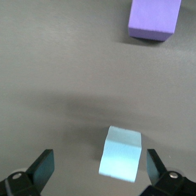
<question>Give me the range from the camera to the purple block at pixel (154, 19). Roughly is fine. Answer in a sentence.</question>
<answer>The camera is separated from the purple block at pixel (154, 19) by 212 mm.</answer>
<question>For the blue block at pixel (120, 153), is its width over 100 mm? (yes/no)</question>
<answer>no</answer>
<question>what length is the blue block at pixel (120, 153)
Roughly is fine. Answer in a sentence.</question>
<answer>The physical length of the blue block at pixel (120, 153) comes to roughly 86 mm.</answer>
